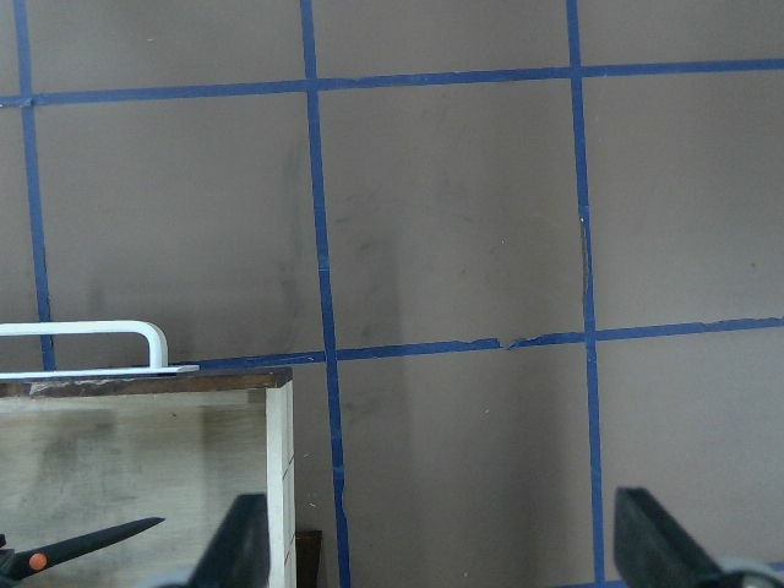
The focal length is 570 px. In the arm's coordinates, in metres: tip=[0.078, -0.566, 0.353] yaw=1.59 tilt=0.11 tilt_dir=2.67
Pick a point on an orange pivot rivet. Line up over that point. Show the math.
Orange pivot rivet: pixel (39, 560)
Where the gripper would land: (388, 361)
Error right in the picture ~ -0.224 m
Error up in the picture ~ -0.102 m
Picture right, in the arm's axes = (cos(yaw), sin(yaw)) = (cos(1.59), sin(1.59)) = (-0.019, 1.000)
Picture up, in the arm's axes = (-sin(yaw), cos(yaw)) = (-1.000, -0.019)
Move = error right * picture right + error up * picture up = -0.224 * (-0.019, 1.000) + (-0.102) * (-1.000, -0.019) = (0.106, -0.222) m
New position = tip + move = (0.078, -0.566) + (0.106, -0.222) = (0.184, -0.788) m
Distance to move = sqrt(0.106**2 + (-0.222)**2) = 0.246 m
Lined up already (within 0.02 m)? 0.246 >= 0.02, so no
